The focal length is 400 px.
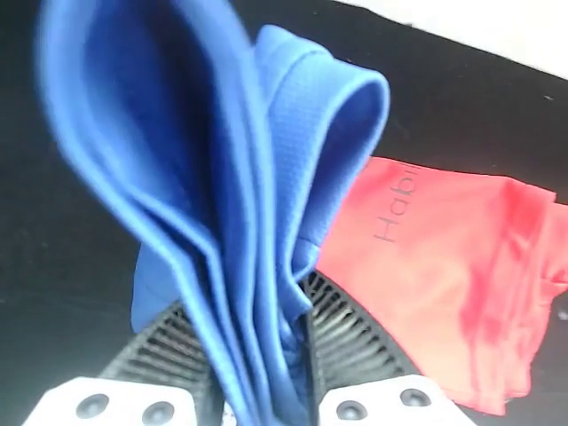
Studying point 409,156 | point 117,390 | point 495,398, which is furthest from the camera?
point 409,156

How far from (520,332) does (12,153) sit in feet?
1.234

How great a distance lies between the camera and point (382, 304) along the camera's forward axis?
10.02 inches

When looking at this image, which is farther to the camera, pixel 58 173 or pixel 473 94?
pixel 473 94

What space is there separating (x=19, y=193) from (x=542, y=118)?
45.7 cm

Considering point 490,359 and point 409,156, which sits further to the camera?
point 409,156

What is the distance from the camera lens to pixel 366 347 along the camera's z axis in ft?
0.295

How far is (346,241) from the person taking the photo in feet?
0.853

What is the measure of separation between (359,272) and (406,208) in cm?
5.4

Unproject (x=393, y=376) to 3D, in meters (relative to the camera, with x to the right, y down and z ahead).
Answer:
(0.023, 0.035, 0.083)

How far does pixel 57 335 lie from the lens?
27.7 centimetres

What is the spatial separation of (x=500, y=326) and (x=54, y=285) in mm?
303

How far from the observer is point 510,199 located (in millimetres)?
270

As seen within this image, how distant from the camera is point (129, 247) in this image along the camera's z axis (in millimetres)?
298

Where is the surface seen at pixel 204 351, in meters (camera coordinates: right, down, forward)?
(-0.017, 0.032, 0.089)

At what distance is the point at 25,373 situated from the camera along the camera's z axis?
0.269 m

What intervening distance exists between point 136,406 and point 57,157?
278 mm

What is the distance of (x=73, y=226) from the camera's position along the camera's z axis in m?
0.294

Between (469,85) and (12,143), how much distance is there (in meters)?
0.389

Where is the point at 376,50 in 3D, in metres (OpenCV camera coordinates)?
(0.088, -0.143, 0.369)

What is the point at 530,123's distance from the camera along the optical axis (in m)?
0.385

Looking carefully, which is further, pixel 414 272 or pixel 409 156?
pixel 409 156

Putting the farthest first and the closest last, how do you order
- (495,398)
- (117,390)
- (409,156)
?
(409,156) → (495,398) → (117,390)
